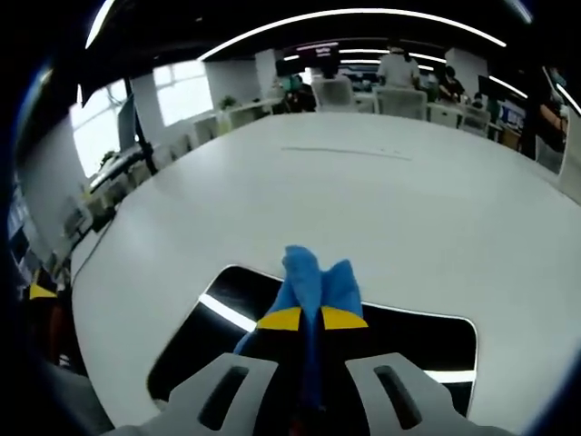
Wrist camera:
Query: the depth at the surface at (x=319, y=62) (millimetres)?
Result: Along the camera's viewing axis, the surface at (x=319, y=62) is 1969 mm out.
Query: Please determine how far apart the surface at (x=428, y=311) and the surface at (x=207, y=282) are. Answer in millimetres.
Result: In the real scene, the surface at (x=428, y=311) and the surface at (x=207, y=282) are separated by 195 mm, point to point.
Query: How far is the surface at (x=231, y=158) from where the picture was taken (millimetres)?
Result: The image puts the surface at (x=231, y=158) at a depth of 441 mm.
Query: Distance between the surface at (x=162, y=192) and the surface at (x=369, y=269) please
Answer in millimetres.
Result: Straight-line distance, the surface at (x=162, y=192) to the surface at (x=369, y=269): 456 mm.
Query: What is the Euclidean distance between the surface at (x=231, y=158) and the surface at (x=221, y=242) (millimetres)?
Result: The segment joining the surface at (x=231, y=158) and the surface at (x=221, y=242) has a length of 307 mm.
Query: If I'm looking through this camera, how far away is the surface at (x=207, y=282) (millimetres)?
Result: Along the camera's viewing axis, the surface at (x=207, y=282) is 164 mm out.
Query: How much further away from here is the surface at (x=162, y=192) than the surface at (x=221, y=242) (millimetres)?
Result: Seen from the camera, the surface at (x=162, y=192) lies further off than the surface at (x=221, y=242) by about 159 mm.
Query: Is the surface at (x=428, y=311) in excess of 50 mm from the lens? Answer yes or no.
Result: yes
